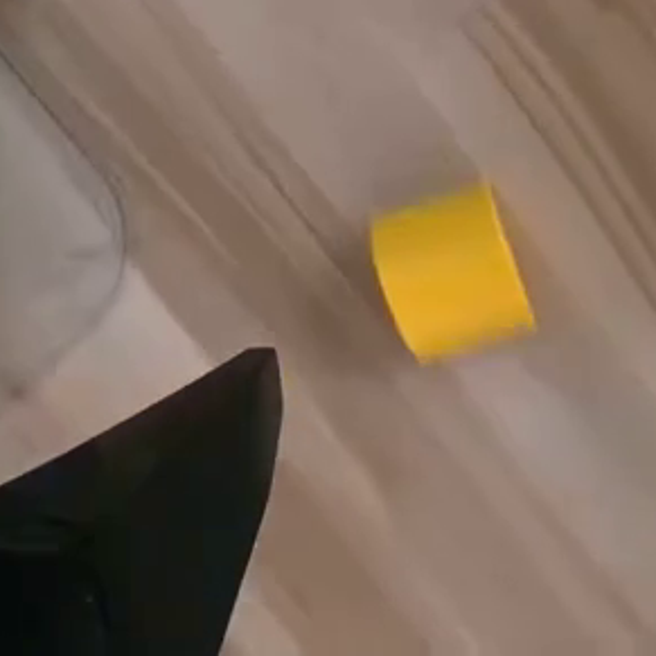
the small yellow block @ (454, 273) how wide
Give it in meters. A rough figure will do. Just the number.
0.03
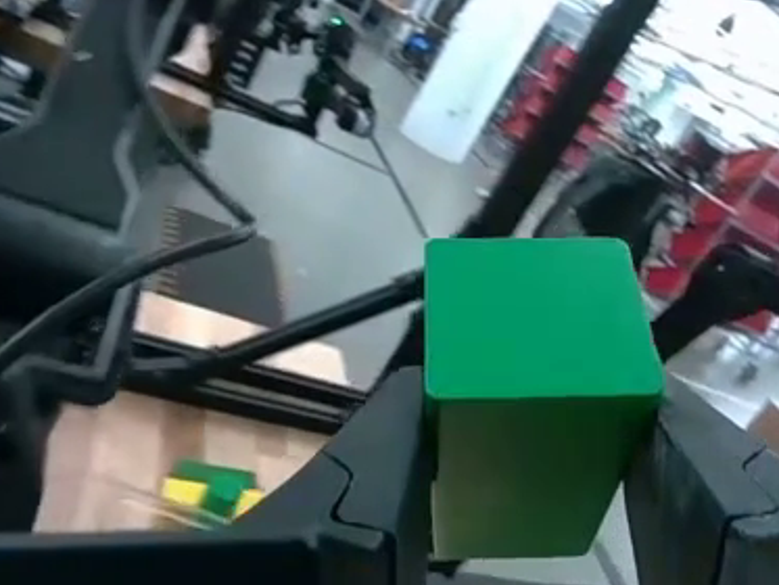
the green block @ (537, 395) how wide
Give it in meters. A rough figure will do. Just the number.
0.03
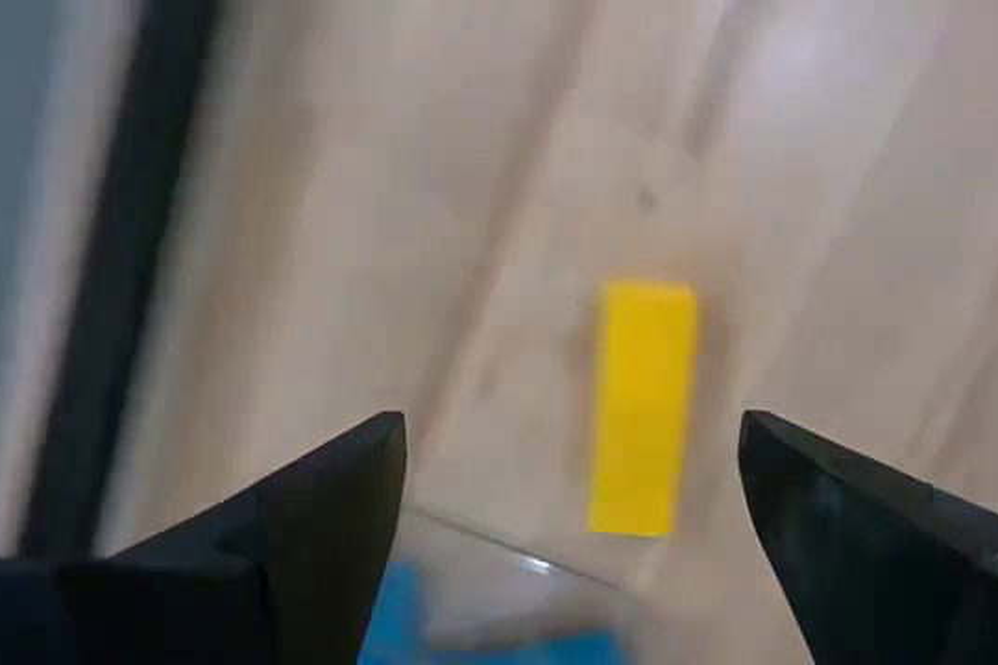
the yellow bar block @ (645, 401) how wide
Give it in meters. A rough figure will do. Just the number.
0.03
